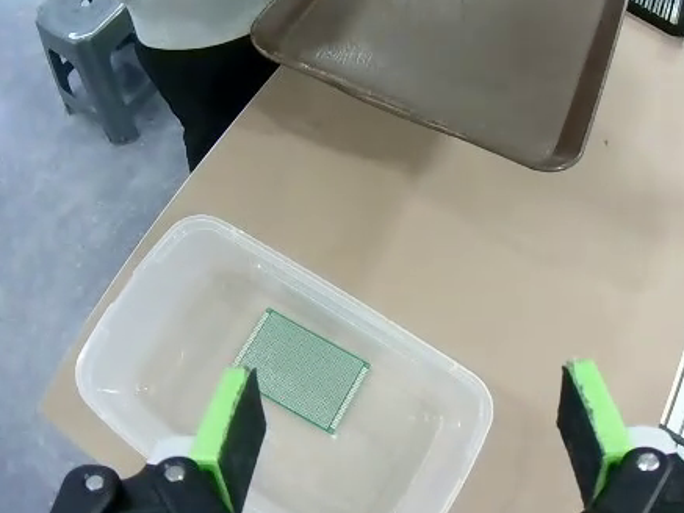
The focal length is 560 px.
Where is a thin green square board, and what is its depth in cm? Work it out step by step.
Location: (310, 376)
Edges: (247, 340), (350, 399)
Span in the image = √((350 - 247)² + (399 - 340)²) = 119 px
Physical span ≈ 11.7 cm
Distance from the camera = focal length · physical span / span in the image = 560 · 11.7 / 119 = 55.1 cm
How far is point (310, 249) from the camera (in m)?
0.59
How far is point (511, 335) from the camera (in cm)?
57.8
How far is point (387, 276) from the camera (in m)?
0.59
